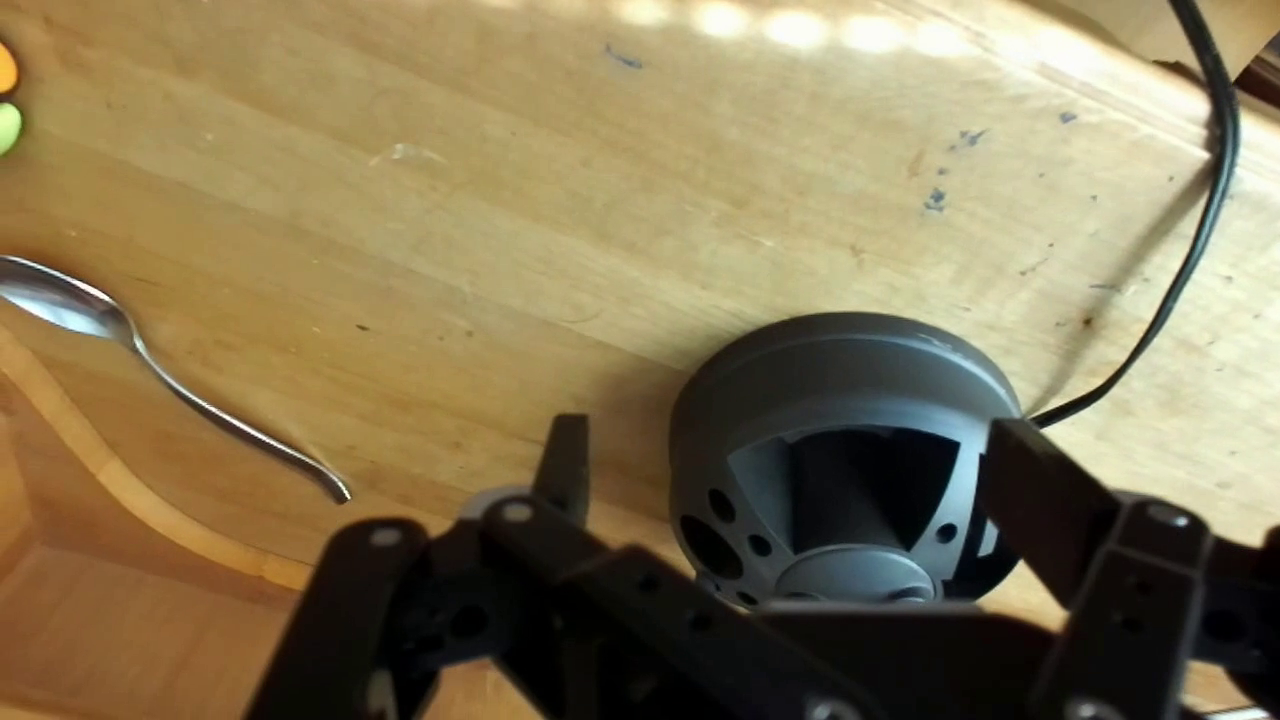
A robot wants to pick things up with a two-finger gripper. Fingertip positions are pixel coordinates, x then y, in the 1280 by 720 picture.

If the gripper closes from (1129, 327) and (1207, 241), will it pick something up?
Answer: No

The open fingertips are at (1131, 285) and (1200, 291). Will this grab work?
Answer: Yes

